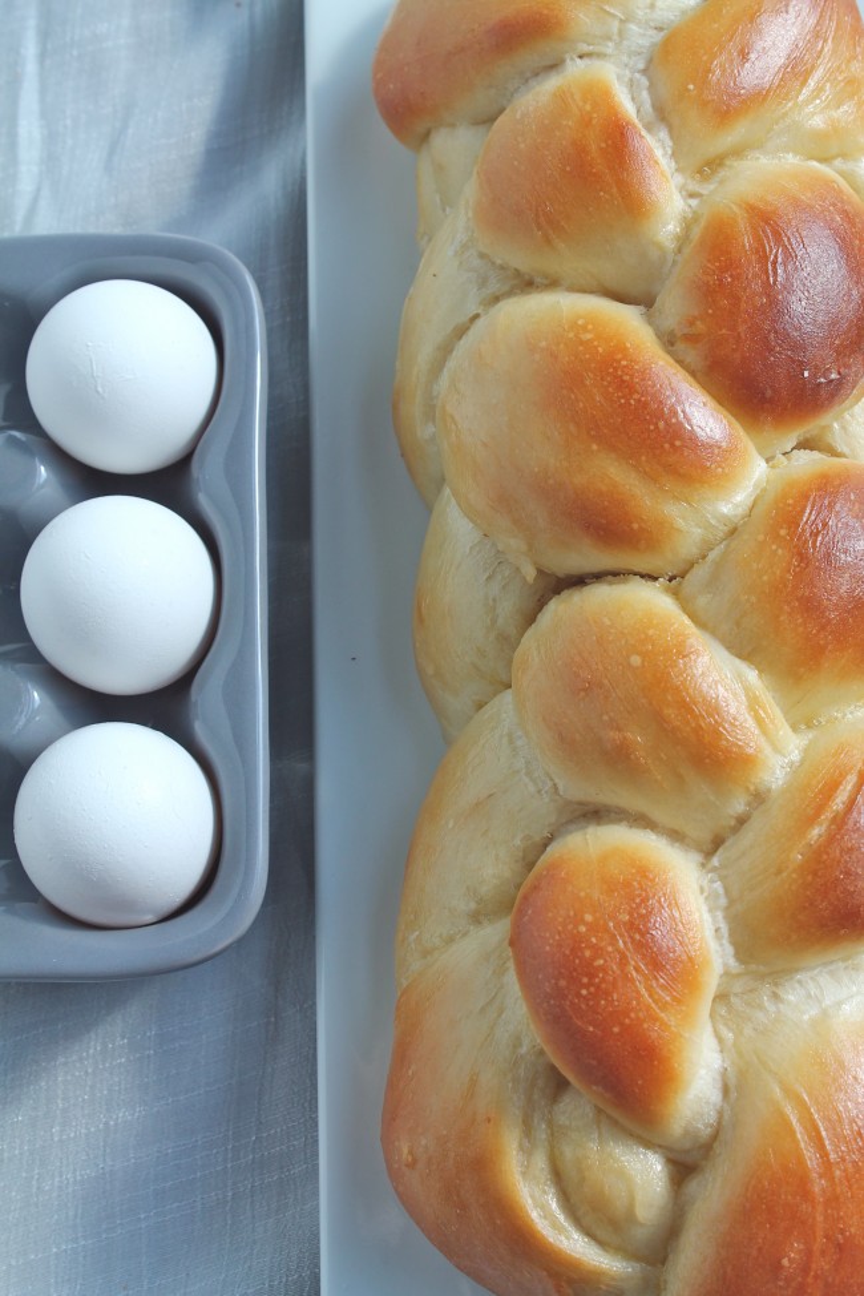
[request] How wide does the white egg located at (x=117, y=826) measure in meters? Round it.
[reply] 0.04 meters
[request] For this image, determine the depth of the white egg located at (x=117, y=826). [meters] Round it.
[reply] 0.38 meters
